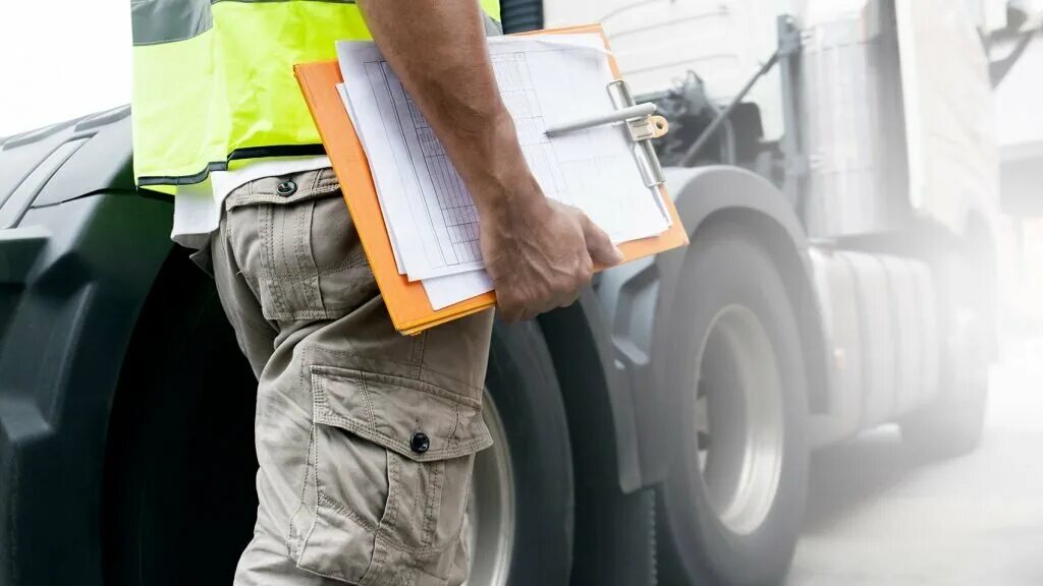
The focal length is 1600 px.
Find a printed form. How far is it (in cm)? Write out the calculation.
Position in the image: (553, 163)
Edges: (349, 194), (627, 140)
Apparent size = sqrt((627 - 349)^2 + (194 - 140)^2) = 283 px
Real size: about 26.5 cm
Depth = focal length * real size / apparent size = 1600 * 26.5 / 283 = 149.8 cm
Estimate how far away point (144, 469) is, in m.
1.654
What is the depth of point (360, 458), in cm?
138.4
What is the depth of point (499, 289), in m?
1.404
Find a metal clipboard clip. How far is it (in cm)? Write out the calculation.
Position in the image: (635, 125)
Edges: (600, 114), (665, 178)
Apparent size = sqrt((665 - 600)^2 + (178 - 114)^2) = 91 px
Real size: about 9.0 cm
Depth = focal length * real size / apparent size = 1600 * 9.0 / 91 = 158.2 cm
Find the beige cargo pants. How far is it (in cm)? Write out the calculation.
Position in the image: (344, 401)
Edges: (278, 178), (403, 585)
Apparent size = sqrt((403 - 278)^2 + (585 - 178)^2) = 426 px
Real size: about 37.5 cm
Depth = focal length * real size / apparent size = 1600 * 37.5 / 426 = 140.8 cm
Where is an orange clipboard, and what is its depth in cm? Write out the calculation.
Position in the image: (368, 203)
Edges: (328, 154), (684, 244)
Apparent size = sqrt((684 - 328)^2 + (244 - 154)^2) = 367 px
Real size: about 31.4 cm
Depth = focal length * real size / apparent size = 1600 * 31.4 / 367 = 136.9 cm
